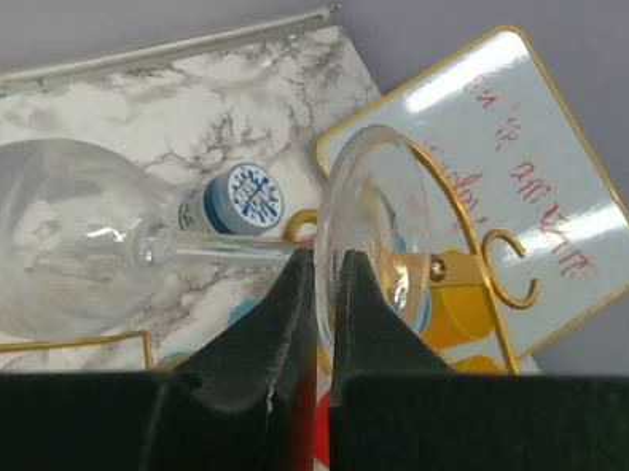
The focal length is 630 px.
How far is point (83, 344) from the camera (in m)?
0.450
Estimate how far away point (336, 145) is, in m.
0.713
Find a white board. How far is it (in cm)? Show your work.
Pixel: (488, 113)
Edge pixels: (411, 82), (564, 330)
Apparent size = sqrt((564 - 411)^2 + (330 - 82)^2) = 291 px
Actual size ≈ 34.8 cm
Distance from the camera = focal length * actual size / apparent size = 630 * 34.8 / 291 = 75.3 cm
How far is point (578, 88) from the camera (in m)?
0.834
